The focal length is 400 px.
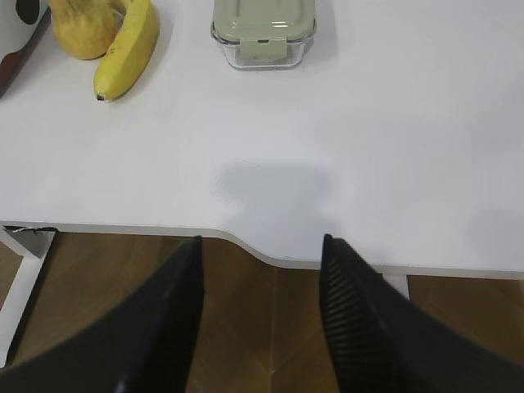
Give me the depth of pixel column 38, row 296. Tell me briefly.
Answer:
Maybe 116 cm.
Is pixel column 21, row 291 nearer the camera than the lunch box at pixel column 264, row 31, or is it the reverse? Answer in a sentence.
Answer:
The lunch box at pixel column 264, row 31 is closer to the camera.
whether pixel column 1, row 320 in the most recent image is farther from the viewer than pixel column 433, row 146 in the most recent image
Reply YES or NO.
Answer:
YES.
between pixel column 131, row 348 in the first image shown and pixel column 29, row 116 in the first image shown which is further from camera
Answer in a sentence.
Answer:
That's pixel column 29, row 116 in the first image shown.
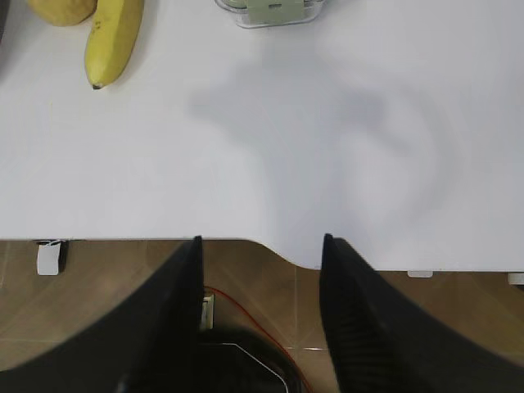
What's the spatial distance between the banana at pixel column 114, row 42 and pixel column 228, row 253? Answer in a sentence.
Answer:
That's roughly 87 cm.
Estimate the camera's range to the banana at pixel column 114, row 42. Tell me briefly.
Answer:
36 cm, roughly.
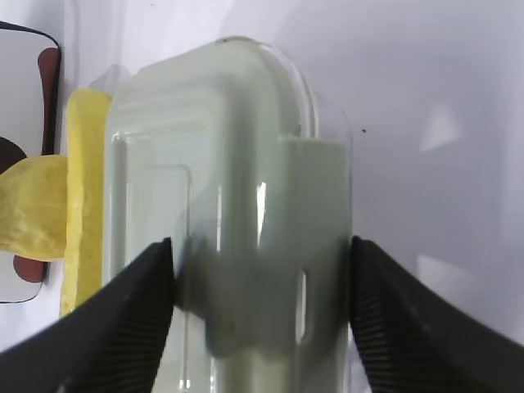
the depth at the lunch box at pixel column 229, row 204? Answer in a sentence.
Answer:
It's about 10 cm away.
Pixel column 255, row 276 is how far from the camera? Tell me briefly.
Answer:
About 10 cm.
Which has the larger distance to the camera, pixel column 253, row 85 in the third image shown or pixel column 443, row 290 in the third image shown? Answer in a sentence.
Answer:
Pixel column 443, row 290 in the third image shown is further.
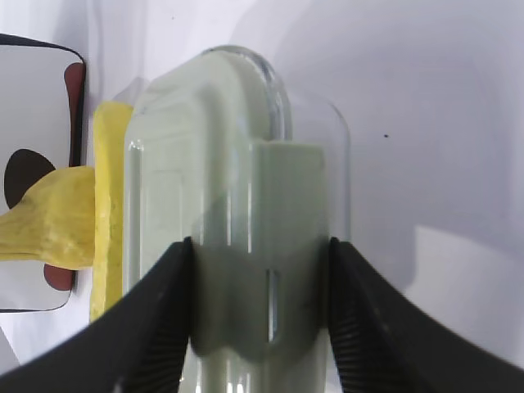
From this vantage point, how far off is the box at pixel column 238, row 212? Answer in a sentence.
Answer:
The depth is 10 cm.
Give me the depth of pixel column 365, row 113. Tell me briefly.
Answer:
15 cm, roughly.
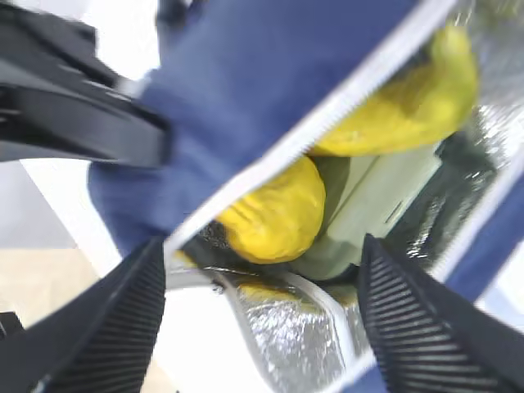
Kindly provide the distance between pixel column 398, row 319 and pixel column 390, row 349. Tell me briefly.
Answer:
Around 1 cm.
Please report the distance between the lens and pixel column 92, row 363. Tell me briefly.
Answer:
Roughly 8 cm.
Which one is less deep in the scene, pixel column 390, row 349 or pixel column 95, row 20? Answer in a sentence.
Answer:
Pixel column 390, row 349 is nearer.
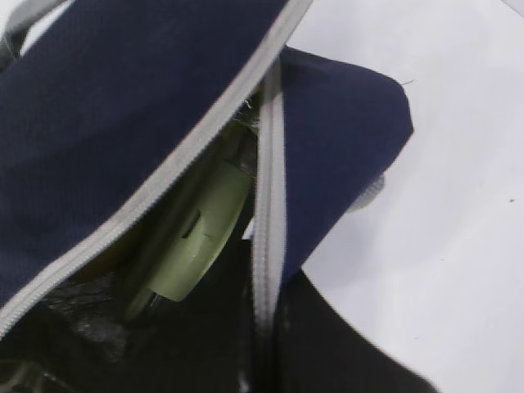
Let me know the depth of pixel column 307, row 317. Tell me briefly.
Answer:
Roughly 8 cm from the viewpoint.
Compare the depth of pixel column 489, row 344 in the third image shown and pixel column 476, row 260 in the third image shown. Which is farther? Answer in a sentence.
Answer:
The farther one is pixel column 476, row 260 in the third image shown.
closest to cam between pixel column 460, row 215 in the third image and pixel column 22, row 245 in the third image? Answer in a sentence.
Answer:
It's pixel column 460, row 215 in the third image.
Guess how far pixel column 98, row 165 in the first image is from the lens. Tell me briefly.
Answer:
38 cm from the camera.
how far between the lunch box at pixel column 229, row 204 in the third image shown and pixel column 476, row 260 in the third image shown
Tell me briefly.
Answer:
Looks like 8 cm.
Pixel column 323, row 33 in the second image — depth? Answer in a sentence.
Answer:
The camera is 37 cm from pixel column 323, row 33 in the second image.
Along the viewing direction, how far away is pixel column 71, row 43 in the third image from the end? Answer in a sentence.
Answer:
That's 40 cm.
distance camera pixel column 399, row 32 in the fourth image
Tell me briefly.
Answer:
Somewhere near 14 cm.
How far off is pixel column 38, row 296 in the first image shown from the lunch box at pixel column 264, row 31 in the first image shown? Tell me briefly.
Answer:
About 112 cm.
